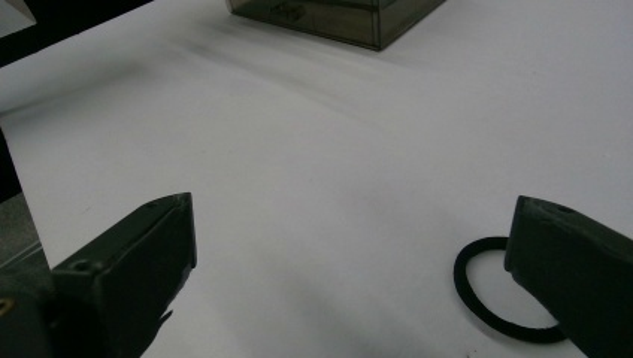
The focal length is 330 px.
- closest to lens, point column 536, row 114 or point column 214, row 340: point column 214, row 340
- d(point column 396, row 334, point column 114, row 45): 0.483 m
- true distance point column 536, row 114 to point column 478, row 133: 0.038 m
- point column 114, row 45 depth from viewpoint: 0.426 m
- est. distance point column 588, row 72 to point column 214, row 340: 0.278 m
